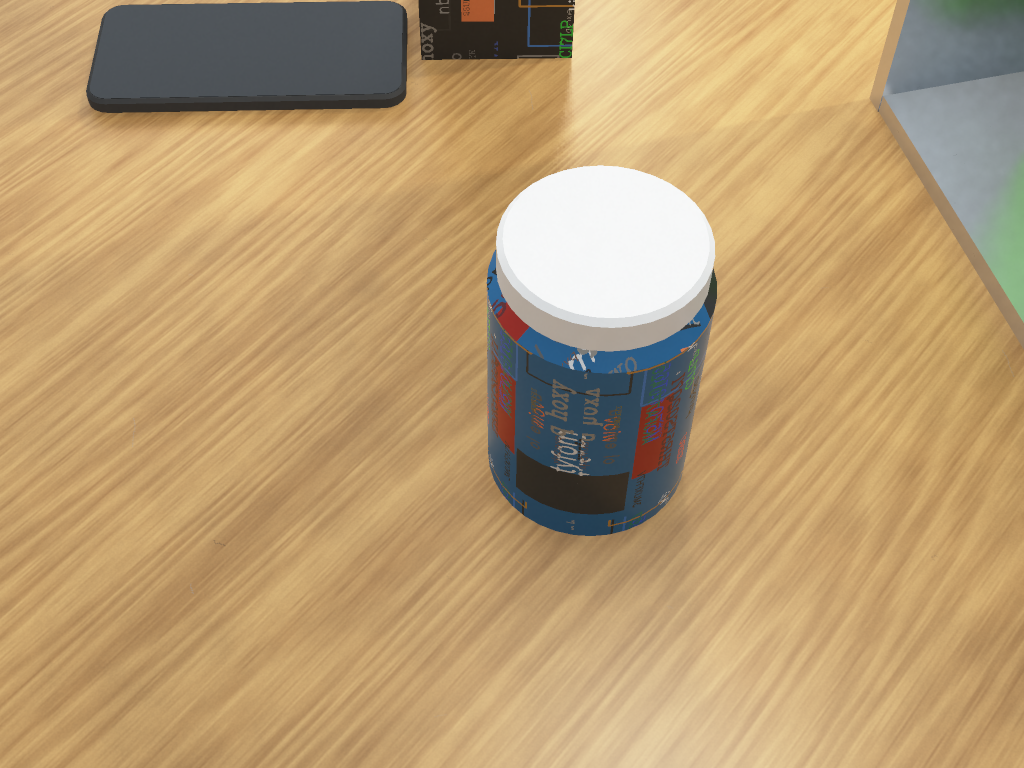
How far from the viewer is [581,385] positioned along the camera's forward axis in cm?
42.0

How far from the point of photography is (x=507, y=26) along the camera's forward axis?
63.6 cm

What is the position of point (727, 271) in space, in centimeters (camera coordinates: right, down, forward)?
(8.9, -4.6, 57.3)

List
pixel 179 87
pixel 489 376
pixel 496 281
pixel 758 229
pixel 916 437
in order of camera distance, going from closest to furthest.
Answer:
1. pixel 496 281
2. pixel 489 376
3. pixel 916 437
4. pixel 758 229
5. pixel 179 87

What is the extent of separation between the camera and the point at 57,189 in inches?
23.54

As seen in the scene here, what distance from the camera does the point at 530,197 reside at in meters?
0.430

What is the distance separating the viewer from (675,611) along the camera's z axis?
47.9 cm

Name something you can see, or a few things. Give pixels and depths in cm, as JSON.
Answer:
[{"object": "phone", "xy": [250, 57], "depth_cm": 63.8}]

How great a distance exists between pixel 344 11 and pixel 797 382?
286mm

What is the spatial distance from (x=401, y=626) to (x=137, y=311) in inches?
7.05

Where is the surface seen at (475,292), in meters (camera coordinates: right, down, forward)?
(-0.015, -0.037, 0.565)

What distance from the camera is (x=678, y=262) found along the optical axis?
414 mm

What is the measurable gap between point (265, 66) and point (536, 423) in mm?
274

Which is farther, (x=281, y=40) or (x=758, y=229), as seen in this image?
(x=281, y=40)

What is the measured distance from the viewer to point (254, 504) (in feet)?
1.651

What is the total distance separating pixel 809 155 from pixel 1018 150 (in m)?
0.089

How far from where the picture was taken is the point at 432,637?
47.2cm

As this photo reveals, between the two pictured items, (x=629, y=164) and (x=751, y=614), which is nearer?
(x=751, y=614)
